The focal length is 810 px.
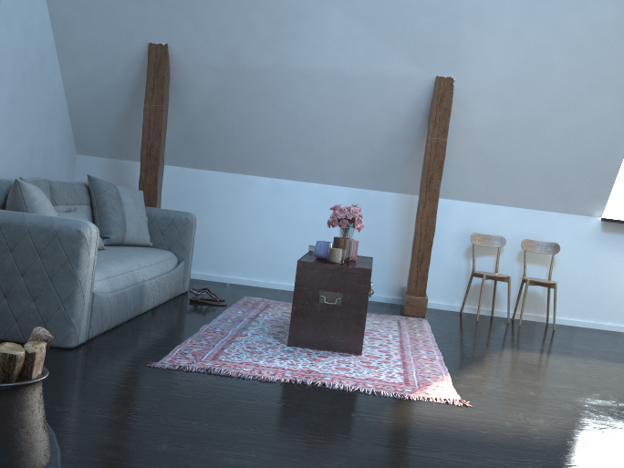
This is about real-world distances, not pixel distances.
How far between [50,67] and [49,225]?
2.87 metres

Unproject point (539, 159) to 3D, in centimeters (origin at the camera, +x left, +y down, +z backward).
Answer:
(-185, -61, -648)

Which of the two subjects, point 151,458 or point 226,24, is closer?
point 151,458

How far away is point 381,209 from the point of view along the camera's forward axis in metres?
6.95

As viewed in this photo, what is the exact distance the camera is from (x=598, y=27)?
18.5ft

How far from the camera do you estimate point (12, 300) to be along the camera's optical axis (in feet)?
12.9

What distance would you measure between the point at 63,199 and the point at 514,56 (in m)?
3.33

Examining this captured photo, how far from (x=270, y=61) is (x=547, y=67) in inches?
82.6

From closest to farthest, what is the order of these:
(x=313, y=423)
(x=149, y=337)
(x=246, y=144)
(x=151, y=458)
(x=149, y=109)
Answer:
(x=151, y=458) < (x=313, y=423) < (x=149, y=337) < (x=149, y=109) < (x=246, y=144)

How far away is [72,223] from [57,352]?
2.01 feet

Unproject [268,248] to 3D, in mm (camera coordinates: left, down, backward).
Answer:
(373, 125, -7051)

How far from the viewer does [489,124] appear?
20.7 ft

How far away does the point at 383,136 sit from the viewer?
21.5 ft

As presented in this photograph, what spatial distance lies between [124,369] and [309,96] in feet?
10.8

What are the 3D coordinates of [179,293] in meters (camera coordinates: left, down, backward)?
(0.97, 0.43, -6.01)

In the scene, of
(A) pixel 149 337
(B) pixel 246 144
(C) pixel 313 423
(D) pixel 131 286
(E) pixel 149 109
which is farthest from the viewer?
(B) pixel 246 144

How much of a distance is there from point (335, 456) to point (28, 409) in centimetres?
106

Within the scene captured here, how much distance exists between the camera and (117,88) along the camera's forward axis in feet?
21.7

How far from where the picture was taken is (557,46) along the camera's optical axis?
18.9ft

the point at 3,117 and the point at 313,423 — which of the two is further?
the point at 3,117

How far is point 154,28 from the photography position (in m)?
6.17

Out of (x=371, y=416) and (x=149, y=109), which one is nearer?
(x=371, y=416)

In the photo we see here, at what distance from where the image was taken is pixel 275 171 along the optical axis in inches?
274
